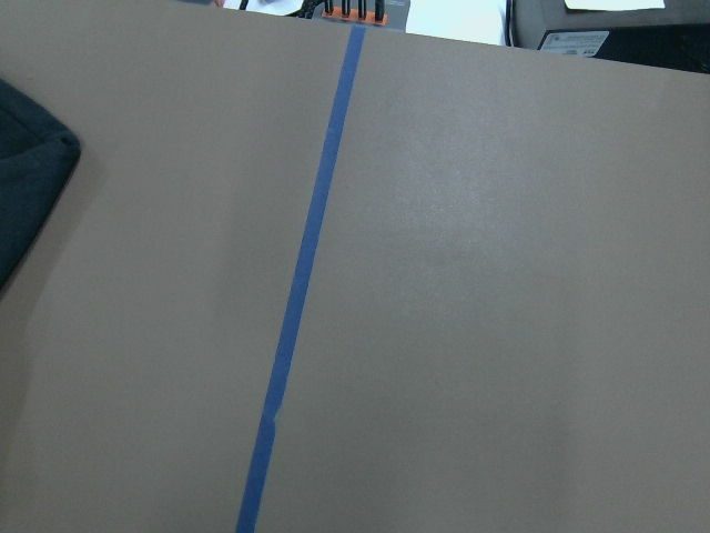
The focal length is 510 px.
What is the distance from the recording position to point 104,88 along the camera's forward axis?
35.3 cm

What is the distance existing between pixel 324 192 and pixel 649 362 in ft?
0.72

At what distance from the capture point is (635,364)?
0.30m

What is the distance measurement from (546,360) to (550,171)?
0.12 metres

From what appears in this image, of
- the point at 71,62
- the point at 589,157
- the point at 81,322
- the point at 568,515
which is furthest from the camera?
the point at 71,62

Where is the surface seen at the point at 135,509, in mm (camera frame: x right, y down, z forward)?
(-119, 132, 277)

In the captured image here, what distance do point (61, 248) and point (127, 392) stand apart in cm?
10.3

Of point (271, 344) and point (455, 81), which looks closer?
point (271, 344)

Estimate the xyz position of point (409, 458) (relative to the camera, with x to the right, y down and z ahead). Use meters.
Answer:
(0.030, 0.107, 0.284)

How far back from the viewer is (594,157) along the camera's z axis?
33.5 cm

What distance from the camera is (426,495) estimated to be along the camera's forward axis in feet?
0.91

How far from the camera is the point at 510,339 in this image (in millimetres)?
302

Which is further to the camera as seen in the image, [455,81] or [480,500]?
[455,81]

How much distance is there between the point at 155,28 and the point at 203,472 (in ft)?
0.99

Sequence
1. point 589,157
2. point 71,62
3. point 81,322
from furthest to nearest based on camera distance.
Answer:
point 71,62
point 589,157
point 81,322

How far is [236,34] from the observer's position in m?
0.36

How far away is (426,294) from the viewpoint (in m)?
0.31

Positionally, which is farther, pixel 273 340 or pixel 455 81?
pixel 455 81

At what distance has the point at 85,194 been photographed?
0.33m

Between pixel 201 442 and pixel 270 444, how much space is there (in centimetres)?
3.9

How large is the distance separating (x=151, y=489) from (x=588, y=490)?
23.8cm

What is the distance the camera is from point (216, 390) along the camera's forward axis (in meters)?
0.29

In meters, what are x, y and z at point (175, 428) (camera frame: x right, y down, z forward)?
(-0.102, 0.092, 0.289)
